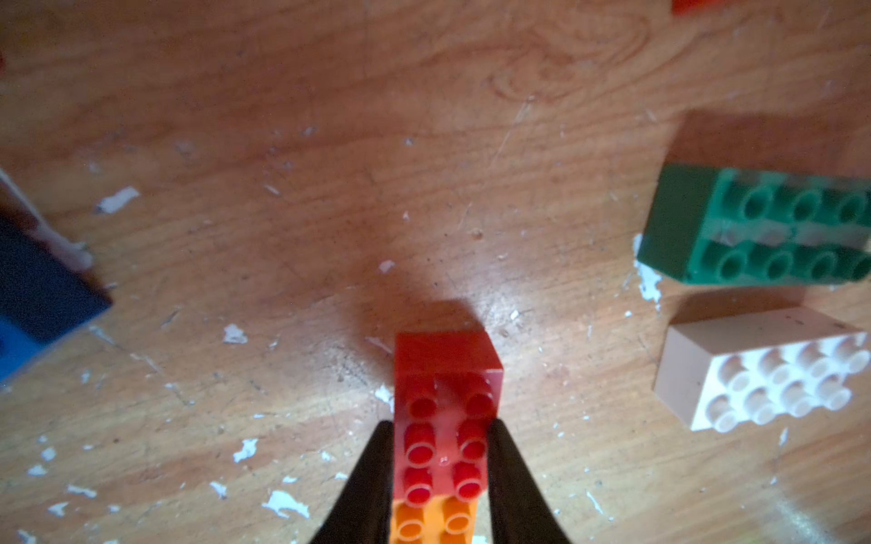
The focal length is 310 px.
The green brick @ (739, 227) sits 10 centimeters from the gripper's fingertips.
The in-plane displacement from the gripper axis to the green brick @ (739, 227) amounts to 8 centimeters to the right and 6 centimeters up.
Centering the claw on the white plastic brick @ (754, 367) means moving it 11 centimeters to the right and 1 centimeter up.
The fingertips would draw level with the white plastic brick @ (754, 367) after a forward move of 2 centimeters.
